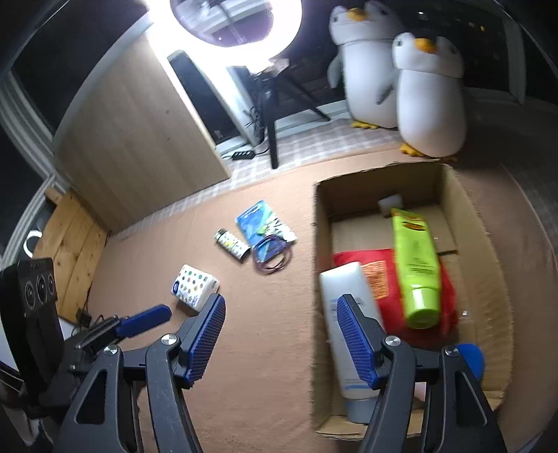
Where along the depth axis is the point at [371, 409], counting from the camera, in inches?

4.9 inches

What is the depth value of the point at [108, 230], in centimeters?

66.0 centimeters

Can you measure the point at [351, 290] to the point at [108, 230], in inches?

35.4 inches

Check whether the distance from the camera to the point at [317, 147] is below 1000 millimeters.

yes

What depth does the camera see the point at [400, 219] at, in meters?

0.213 meters

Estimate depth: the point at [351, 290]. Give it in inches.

6.4 inches

